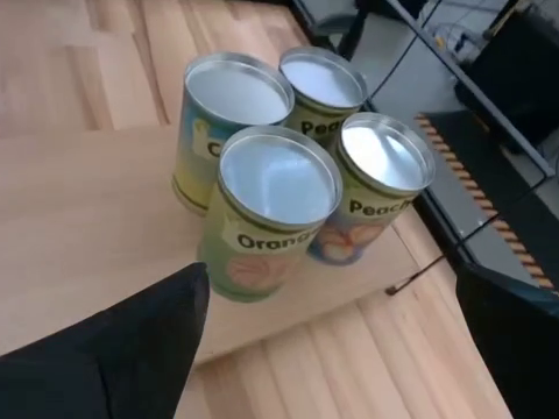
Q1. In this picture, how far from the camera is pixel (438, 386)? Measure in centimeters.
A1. ~30.3 cm.

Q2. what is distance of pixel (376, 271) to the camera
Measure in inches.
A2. ~11.7 in.

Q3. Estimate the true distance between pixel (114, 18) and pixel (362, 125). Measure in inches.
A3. ~14.9 in.

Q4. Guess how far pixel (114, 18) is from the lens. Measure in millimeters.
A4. ~467 mm.

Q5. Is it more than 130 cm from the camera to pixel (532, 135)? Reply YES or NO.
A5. YES.

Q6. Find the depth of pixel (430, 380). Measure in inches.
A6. ~12.0 in.

